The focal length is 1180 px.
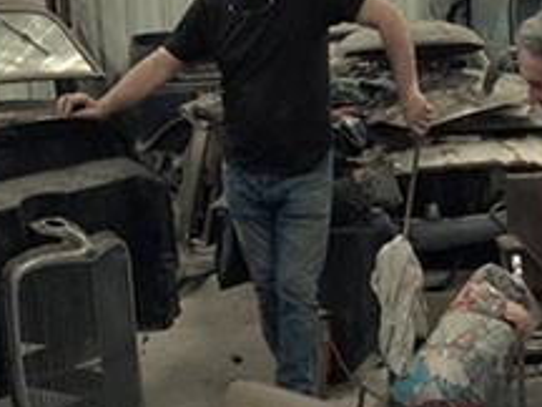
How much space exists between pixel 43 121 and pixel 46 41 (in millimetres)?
754

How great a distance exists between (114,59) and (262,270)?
8010mm

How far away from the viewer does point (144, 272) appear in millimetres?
4452

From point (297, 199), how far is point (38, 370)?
3.57 feet

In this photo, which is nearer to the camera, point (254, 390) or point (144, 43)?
point (254, 390)

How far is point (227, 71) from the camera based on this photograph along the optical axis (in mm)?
4160

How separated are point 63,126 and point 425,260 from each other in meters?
2.26

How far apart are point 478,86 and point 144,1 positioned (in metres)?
6.00

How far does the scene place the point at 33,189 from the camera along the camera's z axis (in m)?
3.90

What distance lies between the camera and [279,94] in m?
4.07

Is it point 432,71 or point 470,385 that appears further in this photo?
point 432,71

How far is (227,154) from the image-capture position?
14.0 feet

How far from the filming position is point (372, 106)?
6.08 meters

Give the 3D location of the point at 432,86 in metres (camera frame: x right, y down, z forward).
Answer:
(0.89, -0.64, 6.58)

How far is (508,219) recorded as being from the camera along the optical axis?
5188 millimetres

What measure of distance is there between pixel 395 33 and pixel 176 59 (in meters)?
0.77

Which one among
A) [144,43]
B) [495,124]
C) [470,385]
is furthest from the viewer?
[144,43]

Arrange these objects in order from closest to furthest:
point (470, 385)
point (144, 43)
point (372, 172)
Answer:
point (470, 385)
point (372, 172)
point (144, 43)

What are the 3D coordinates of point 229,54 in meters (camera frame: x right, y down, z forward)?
(-0.14, -0.51, 4.12)

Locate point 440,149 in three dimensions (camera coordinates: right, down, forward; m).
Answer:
(0.84, -0.27, 5.94)

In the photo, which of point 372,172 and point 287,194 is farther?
point 372,172

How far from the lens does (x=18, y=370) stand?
3.58m

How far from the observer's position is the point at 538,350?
494cm
